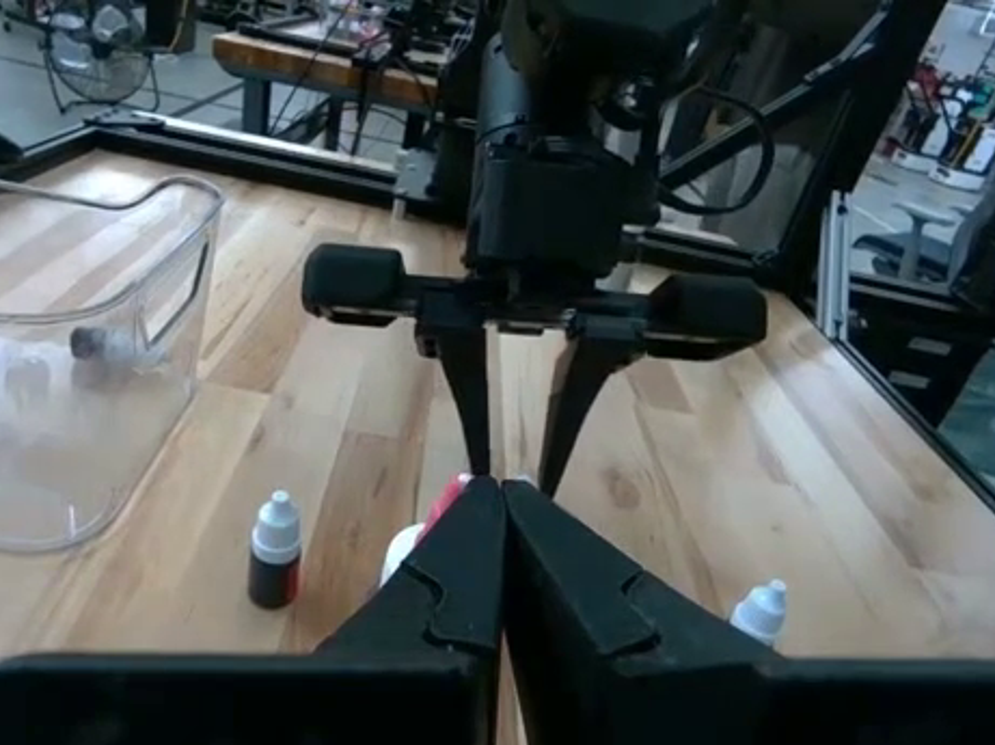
Which direction in the picture, right or left, would the white bottle cap at pixel (279, 517) travel if it were pushed directly toward the gripper?
Right
If the gripper swept sideways toward the small bottle at pixel (275, 560), which of its sides, right or left, would the gripper reach first, as seen from the camera?
Right
For a grab at the centre of this view, which way should the robot correct to get the small bottle at pixel (275, 560), right or left?
Left
